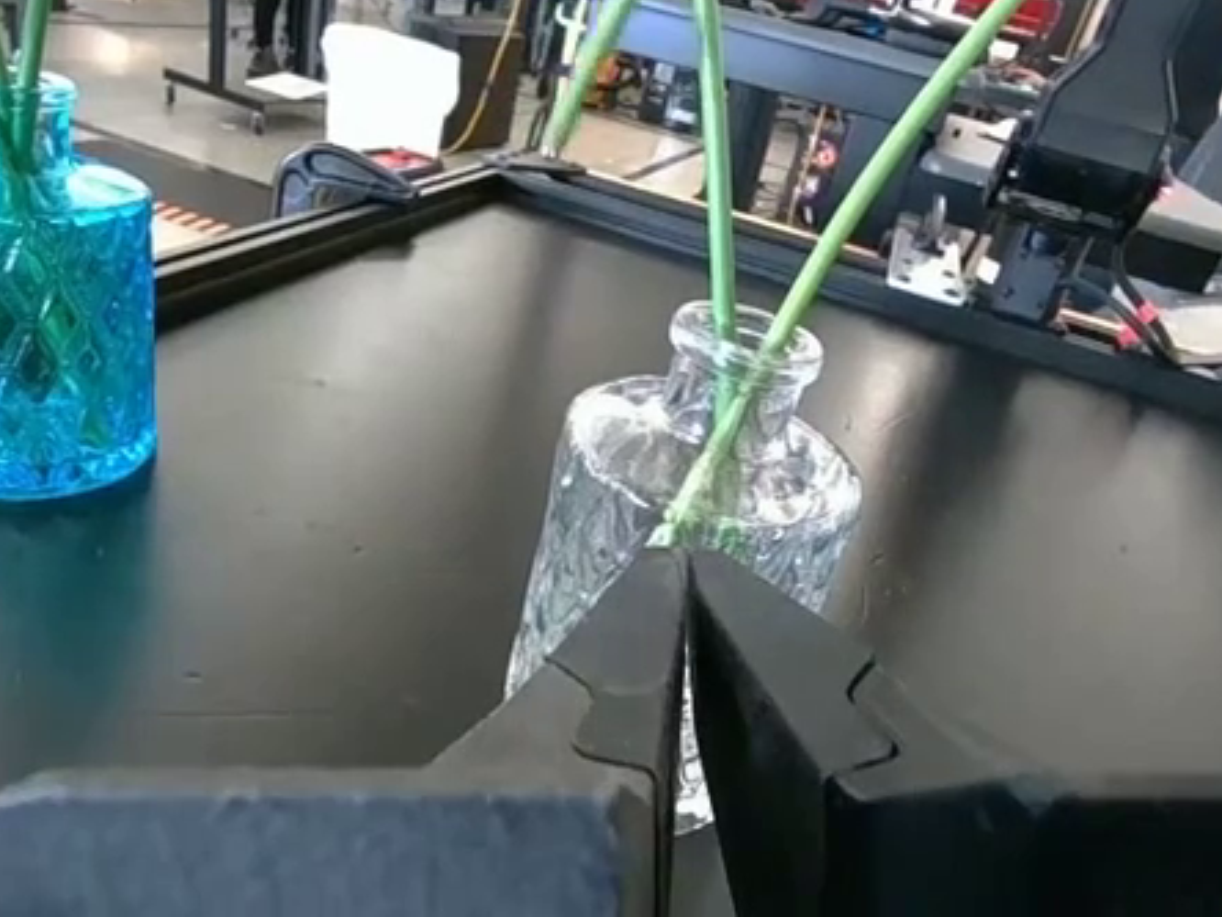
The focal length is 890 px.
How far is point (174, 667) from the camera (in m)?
0.206
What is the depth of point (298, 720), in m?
0.201
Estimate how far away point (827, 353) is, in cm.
48.6
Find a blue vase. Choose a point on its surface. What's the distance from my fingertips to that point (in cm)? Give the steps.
Where the fingertips would meet: pixel (687, 585), depth: about 11.0 cm
Blue vase: pixel (6, 312), depth: about 22.4 cm
Forward = object depth - fingertip depth = 22.4 - 11.0 = 11.4 cm
Right of the fingertips: about -16.2 cm
Down from the fingertips: about -4.9 cm
Total distance = sqrt(forward^2 + right^2 + down^2) = sqrt(11.4^2 + (-16.2)^2 + (-4.9)^2) = 20.4 cm
